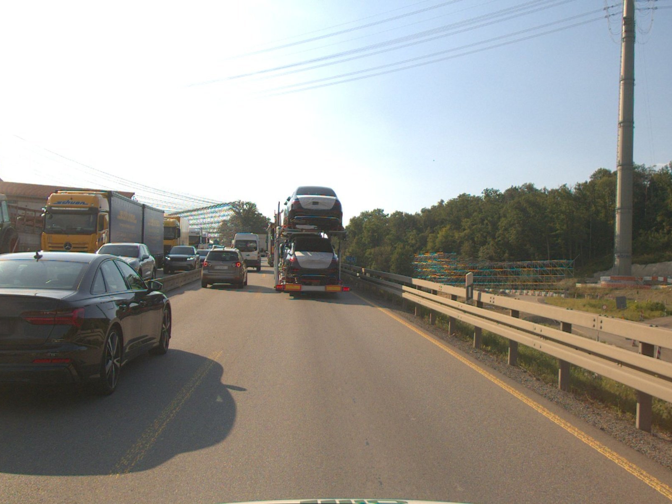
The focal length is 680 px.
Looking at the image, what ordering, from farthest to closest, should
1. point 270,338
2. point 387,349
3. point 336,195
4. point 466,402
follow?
point 336,195
point 270,338
point 387,349
point 466,402

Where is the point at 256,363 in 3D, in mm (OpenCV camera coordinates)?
(-1084, 1450, 9270)

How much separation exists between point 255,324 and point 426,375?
631cm

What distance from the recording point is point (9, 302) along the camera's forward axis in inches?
216

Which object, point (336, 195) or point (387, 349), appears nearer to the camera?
point (387, 349)

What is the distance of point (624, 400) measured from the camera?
785 cm

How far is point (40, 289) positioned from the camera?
6459mm

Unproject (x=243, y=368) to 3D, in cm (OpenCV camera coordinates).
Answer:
(-120, 144, 878)

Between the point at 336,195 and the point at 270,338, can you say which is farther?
the point at 336,195

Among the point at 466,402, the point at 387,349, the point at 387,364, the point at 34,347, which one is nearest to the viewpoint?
the point at 34,347

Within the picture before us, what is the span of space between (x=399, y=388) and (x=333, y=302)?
13456 millimetres

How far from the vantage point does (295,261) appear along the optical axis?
22590mm

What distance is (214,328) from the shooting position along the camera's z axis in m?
13.3

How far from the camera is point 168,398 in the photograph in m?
6.93

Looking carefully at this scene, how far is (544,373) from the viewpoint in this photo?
9594mm

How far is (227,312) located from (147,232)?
86.4 ft

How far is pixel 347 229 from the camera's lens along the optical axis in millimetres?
23780

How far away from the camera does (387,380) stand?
8191 mm

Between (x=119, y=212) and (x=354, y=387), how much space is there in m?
28.0

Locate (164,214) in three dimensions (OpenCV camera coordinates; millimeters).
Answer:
(-12148, -2495, 47586)

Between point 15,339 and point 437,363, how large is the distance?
5830mm

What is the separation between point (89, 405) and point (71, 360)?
0.76m
